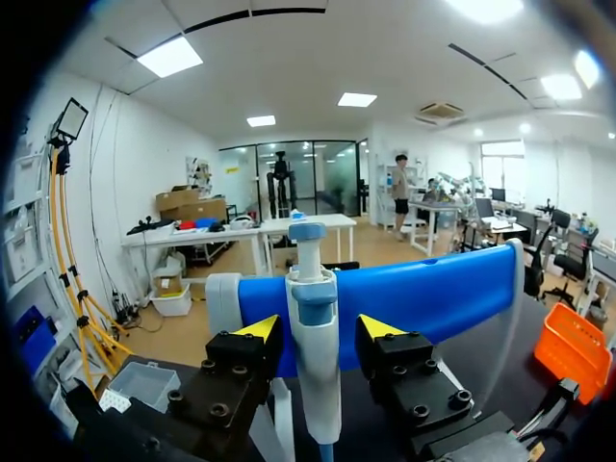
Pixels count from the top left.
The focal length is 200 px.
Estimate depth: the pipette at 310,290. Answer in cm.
Roughly 8.3 cm
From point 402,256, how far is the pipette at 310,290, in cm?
Roughly 305.3 cm
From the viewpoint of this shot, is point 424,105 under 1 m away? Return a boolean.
False
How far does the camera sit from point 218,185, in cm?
Roughly 505.1 cm
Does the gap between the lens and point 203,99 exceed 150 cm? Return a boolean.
True
